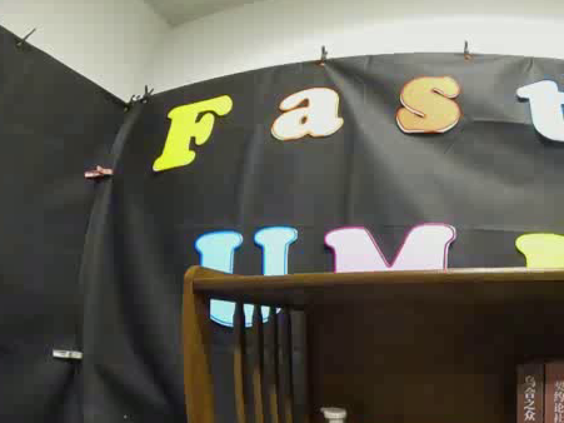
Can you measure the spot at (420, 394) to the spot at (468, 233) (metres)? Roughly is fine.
0.58
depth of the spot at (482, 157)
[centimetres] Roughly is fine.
109
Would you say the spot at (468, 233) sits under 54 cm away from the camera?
No
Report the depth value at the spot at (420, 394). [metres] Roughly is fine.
0.58
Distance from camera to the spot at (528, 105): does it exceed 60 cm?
Yes
